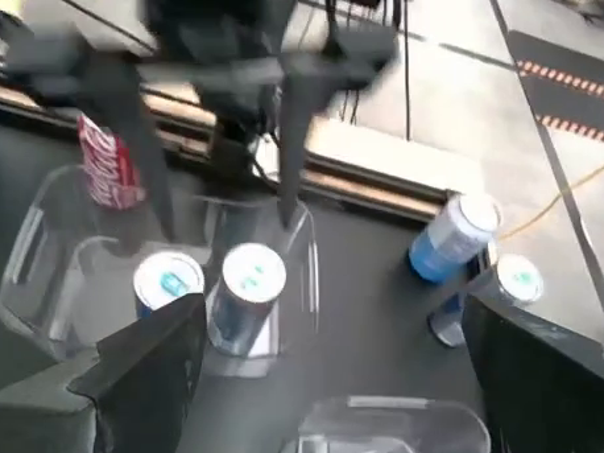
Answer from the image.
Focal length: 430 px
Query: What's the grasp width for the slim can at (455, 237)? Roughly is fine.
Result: About 6 centimetres.
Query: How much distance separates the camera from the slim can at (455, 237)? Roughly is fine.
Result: About 49 centimetres.
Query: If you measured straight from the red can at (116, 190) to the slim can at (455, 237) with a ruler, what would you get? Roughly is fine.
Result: About 38 centimetres.
